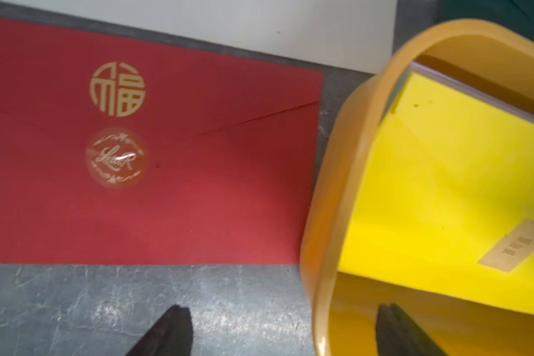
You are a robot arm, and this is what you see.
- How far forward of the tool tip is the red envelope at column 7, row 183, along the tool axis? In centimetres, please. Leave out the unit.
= 5.6
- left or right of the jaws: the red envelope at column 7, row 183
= left
